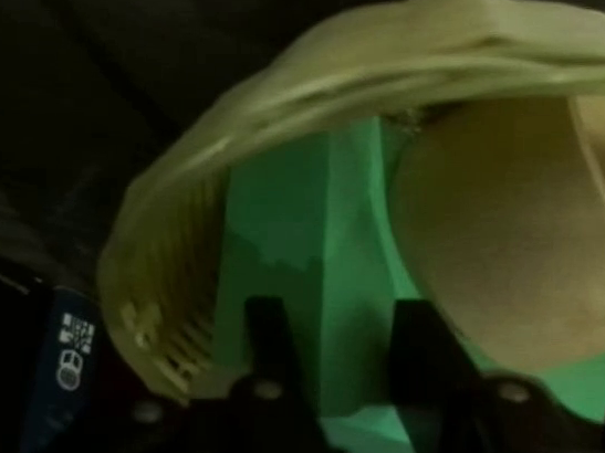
Input: Camera-to-surface at column 477, row 146 range?
Output: 16.9 centimetres
Input: nearer the camera? the wicker basket located at column 463, row 34 or the surface at column 183, row 114
Output: the wicker basket located at column 463, row 34
Input: Is the distance from the camera to the surface at column 73, row 99 greater than the distance to the beige tube located at column 518, row 234? Answer yes or no.
Output: yes
Input: In three-dimensional space, how far apart are the surface at column 279, row 208 and the wicker basket located at column 463, row 34?
Output: 6.0 centimetres
Input: the depth at the surface at column 279, row 208?
Output: 17.1 centimetres
